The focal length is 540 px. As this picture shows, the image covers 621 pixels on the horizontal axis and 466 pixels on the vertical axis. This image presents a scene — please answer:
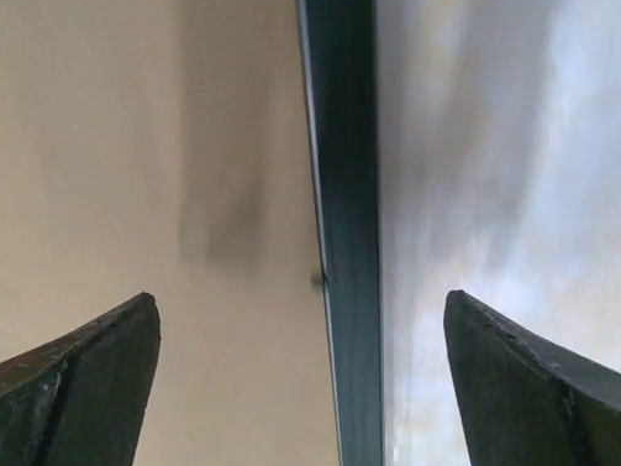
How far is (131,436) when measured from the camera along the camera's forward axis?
125mm

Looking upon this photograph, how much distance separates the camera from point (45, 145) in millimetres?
161

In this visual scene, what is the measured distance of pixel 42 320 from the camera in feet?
0.673

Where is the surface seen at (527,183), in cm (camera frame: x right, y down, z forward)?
(5.9, -1.3, 14.4)

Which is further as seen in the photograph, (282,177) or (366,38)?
(282,177)

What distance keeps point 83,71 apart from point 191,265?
68 millimetres

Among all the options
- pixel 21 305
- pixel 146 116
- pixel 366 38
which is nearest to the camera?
pixel 366 38

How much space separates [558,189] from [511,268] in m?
0.028

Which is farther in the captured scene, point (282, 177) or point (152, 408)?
point (152, 408)

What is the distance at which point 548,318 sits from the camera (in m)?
0.167

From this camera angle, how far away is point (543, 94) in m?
0.130

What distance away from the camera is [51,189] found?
170 millimetres

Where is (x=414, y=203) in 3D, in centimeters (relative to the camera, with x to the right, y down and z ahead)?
(3.0, -0.8, 15.2)

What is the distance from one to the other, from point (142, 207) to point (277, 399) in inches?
3.65

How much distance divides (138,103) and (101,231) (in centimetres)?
5.0

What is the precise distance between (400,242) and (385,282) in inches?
0.63

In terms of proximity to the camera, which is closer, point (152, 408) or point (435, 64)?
point (435, 64)

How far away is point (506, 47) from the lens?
12.6 cm

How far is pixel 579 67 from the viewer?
0.411 feet

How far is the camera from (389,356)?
18.7 centimetres

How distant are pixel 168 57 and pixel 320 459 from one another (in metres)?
0.170

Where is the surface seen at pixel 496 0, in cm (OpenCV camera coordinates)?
(4.3, -5.3, 12.0)

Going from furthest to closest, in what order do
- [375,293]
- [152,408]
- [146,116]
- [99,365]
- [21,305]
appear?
[152,408], [21,305], [375,293], [146,116], [99,365]
